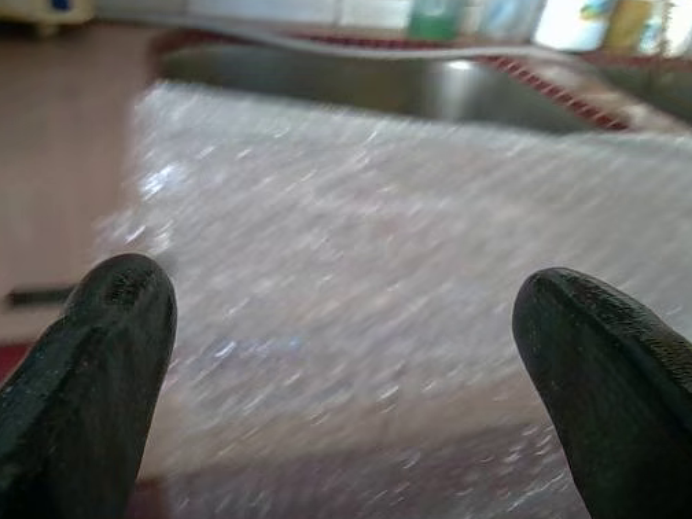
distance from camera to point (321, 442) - 21.3 cm
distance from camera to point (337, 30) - 69.0 cm
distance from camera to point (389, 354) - 20.3 cm
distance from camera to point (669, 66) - 80.4 cm
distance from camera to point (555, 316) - 9.3 cm
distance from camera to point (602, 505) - 7.7 cm
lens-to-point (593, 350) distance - 8.0 cm
